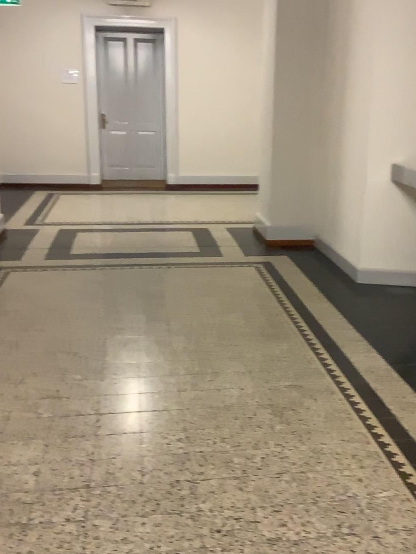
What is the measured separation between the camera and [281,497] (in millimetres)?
2537

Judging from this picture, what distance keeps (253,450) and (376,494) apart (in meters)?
0.55

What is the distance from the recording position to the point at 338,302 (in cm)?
489

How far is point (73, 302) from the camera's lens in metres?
4.74

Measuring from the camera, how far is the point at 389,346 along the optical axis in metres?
4.03

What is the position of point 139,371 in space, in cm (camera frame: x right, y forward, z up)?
(-36, 364, -51)

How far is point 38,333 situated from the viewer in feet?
13.7

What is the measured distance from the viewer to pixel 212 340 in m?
4.12

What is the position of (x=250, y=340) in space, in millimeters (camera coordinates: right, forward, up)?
(259, 4127, -386)

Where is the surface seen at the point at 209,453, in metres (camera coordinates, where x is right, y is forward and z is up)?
(0.01, 2.84, -0.74)

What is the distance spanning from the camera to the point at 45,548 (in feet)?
7.41

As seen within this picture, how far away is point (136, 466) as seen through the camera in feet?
9.00

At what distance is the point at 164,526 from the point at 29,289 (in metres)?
2.98

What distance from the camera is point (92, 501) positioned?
8.25 feet
